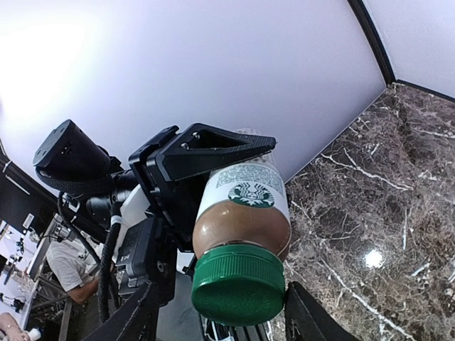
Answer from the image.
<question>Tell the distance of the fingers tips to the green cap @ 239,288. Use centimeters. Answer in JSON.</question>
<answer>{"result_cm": 1.3}</answer>
